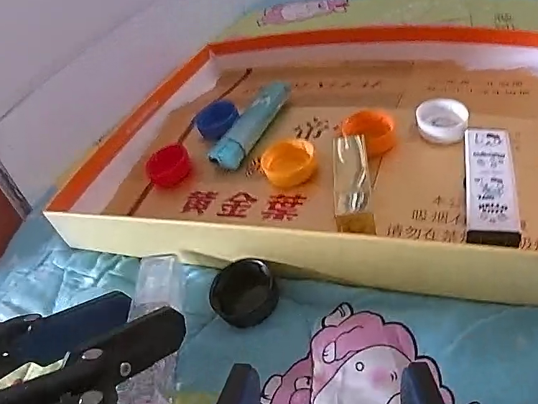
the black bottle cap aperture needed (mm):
31
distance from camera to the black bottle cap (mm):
198
